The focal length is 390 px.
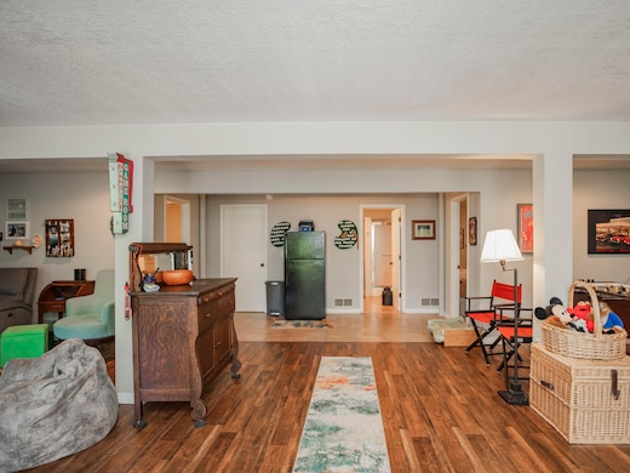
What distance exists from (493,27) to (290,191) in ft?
12.6

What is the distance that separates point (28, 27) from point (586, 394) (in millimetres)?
3714

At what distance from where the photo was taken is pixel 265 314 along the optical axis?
23.1 feet

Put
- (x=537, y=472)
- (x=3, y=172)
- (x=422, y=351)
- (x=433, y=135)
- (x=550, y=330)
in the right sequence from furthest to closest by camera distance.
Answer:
(x=3, y=172)
(x=422, y=351)
(x=433, y=135)
(x=550, y=330)
(x=537, y=472)

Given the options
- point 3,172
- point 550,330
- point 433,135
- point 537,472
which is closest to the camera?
point 537,472

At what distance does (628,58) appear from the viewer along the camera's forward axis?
205cm

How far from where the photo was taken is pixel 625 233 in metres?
5.13

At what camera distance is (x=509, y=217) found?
17.0 feet

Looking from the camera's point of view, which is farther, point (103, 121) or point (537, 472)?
point (103, 121)

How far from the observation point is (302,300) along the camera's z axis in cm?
658

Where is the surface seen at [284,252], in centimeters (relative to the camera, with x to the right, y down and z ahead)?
(-53, 29, 694)

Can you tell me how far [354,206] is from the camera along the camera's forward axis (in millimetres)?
7102

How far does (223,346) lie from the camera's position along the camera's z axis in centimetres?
354

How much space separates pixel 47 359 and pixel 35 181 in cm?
405

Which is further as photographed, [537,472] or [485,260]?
[485,260]

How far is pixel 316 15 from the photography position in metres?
1.76

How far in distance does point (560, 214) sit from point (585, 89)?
1087 millimetres

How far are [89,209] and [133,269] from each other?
3533 millimetres

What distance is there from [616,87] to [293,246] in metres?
4.88

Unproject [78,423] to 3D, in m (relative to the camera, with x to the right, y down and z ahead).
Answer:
(-1.51, 1.21, 2.62)

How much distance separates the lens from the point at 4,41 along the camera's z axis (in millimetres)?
2109

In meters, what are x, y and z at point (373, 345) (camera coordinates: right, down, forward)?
(0.75, 1.38, 4.89)

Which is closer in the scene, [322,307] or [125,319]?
[125,319]
